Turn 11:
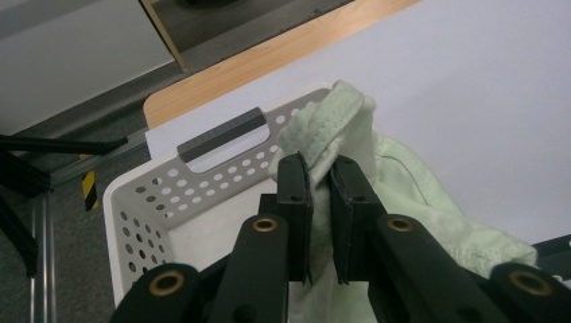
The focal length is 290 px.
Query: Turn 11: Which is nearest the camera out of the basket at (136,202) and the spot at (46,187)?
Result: The basket at (136,202)
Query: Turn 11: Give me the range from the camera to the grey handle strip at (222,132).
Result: 243 mm
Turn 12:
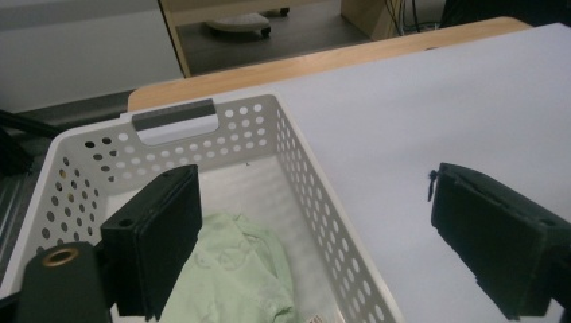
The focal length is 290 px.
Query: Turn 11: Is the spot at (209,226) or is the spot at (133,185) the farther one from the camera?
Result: The spot at (209,226)
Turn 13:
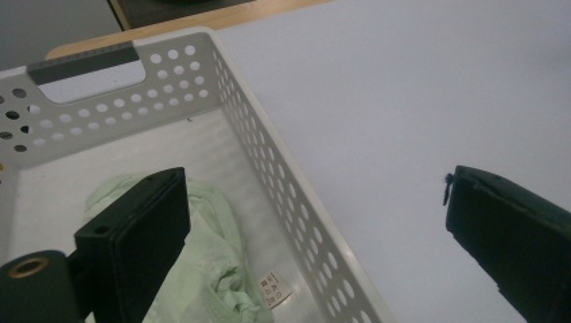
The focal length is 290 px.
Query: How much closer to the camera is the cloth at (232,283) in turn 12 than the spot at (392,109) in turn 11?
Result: 98 mm
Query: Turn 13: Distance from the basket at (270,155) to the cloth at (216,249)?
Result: 73 mm
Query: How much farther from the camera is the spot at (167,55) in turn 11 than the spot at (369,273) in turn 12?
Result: 1151 mm
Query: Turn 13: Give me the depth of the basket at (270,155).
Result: 192 mm
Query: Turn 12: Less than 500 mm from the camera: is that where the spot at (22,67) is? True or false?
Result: False
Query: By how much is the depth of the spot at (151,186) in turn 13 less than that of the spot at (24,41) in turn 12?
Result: 1020 mm
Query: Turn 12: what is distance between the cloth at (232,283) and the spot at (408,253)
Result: 156 mm
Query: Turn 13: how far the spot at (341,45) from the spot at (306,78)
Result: 82 mm
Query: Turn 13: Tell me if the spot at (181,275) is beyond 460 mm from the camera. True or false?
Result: False
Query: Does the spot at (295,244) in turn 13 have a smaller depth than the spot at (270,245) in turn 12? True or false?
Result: True
